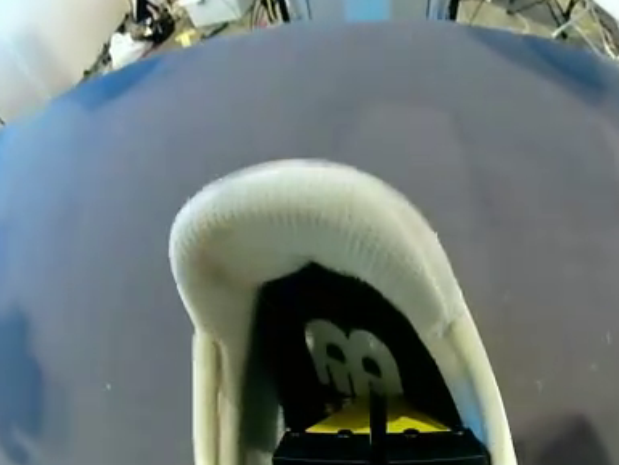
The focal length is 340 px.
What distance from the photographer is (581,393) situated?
113 mm

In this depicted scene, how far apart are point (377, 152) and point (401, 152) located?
0.046 feet

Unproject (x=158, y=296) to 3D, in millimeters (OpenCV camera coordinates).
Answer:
(-89, 34, 181)

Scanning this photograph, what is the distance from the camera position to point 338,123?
209 millimetres

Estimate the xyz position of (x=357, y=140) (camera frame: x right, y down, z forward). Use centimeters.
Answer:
(2.8, -5.6, 20.0)

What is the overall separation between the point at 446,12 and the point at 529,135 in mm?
644

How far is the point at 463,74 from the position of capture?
0.21 metres

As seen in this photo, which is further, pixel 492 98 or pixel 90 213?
pixel 90 213

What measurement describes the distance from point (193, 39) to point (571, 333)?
7.402ft

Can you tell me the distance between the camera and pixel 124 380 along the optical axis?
6.43 inches

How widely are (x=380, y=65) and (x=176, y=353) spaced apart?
0.23 metres

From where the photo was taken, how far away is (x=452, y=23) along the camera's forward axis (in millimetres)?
248

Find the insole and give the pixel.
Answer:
(348,356)

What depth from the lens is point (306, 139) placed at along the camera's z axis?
0.679 feet

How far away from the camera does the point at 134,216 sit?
0.689 ft

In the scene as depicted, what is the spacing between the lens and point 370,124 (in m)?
0.20

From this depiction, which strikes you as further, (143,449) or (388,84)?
(388,84)

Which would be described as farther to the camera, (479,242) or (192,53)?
(192,53)
